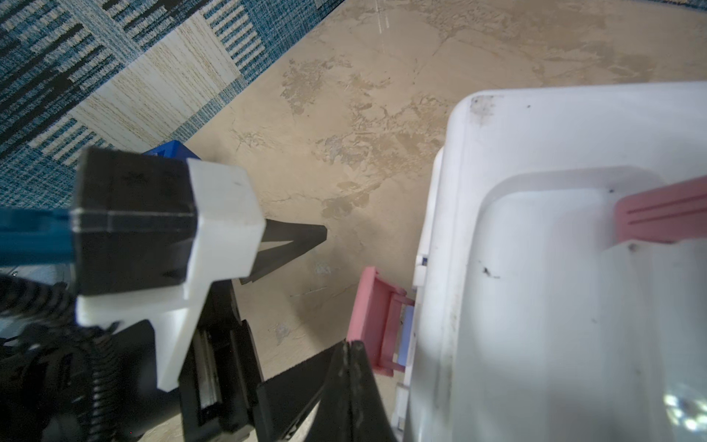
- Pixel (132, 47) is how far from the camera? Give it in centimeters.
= 38.6
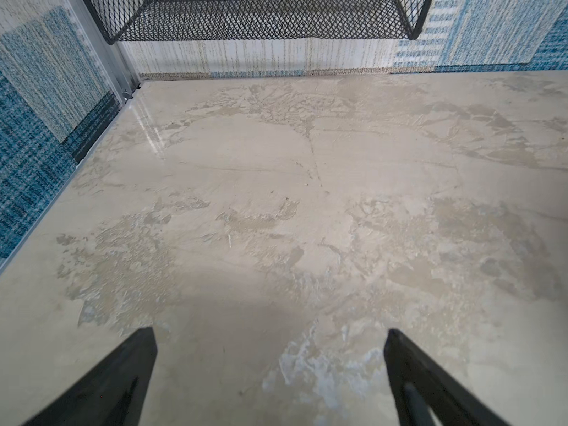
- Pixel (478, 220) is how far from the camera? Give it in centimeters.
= 20.7
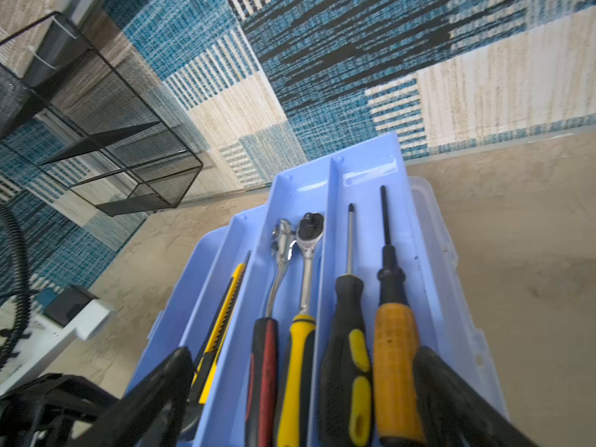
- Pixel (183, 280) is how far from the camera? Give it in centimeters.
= 34.7
